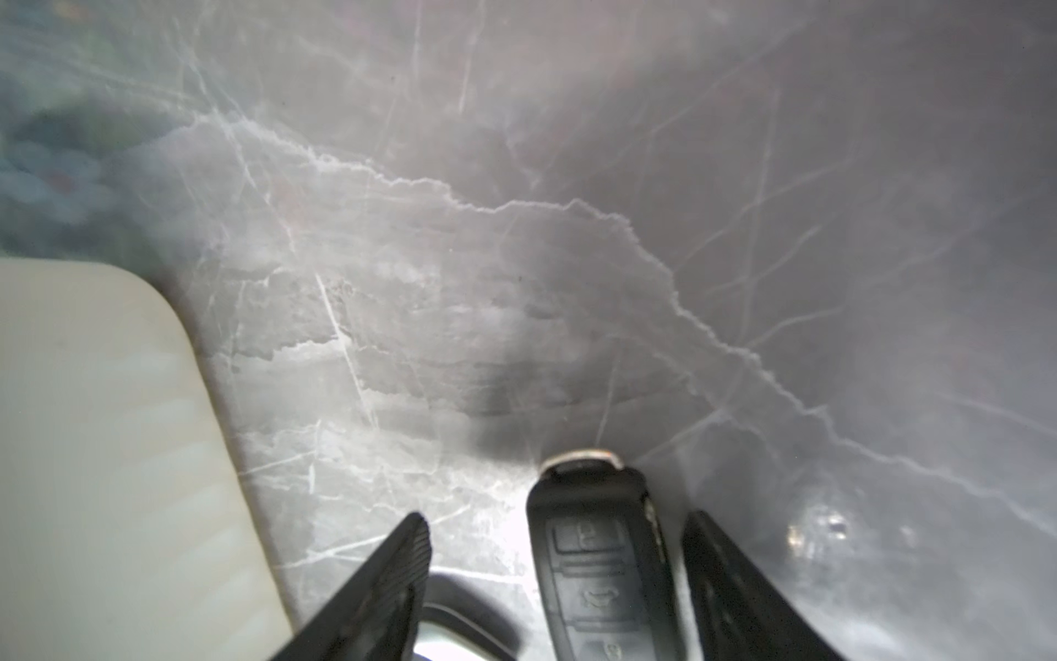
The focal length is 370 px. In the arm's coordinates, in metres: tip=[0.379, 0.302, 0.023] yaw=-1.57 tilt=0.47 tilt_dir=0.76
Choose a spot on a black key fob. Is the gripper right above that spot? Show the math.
Black key fob: at (603, 572)
Spot straight below the gripper: (542, 534)
Error right in the image ≈ 0.017 m
Error up in the image ≈ 0.000 m
Image right, in the arm's axes = (cos(yaw), sin(yaw)) = (cos(-1.57), sin(-1.57)) = (0.001, -1.000)
Image up, in the arm's axes = (-sin(yaw), cos(yaw)) = (1.000, 0.001)
Move = error right * image right + error up * image up = 0.017 * (0.001, -1.000) + 0.000 * (1.000, 0.001) = (0.000, -0.017) m
Target = tip + move = (0.379, 0.302) + (0.000, -0.017) = (0.379, 0.285) m
Length of the move = sqrt(0.000^2 + (-0.017)^2) = 0.017 m
Lined up (within 0.02 m)? 0.017 < 0.02, so yes
